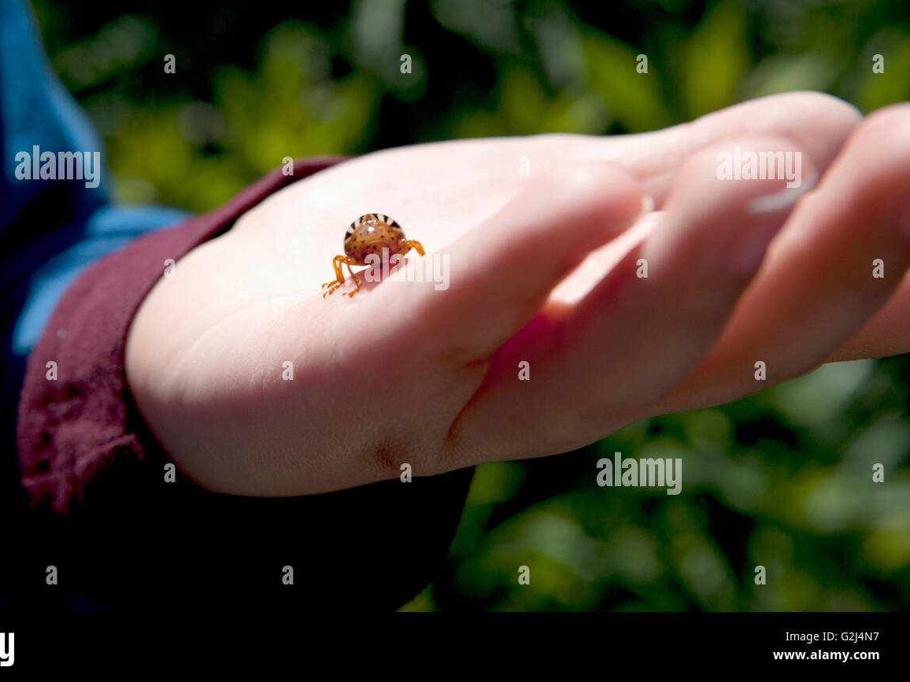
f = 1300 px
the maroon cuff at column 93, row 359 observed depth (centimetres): 16
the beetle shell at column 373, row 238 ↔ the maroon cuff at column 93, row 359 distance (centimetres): 4
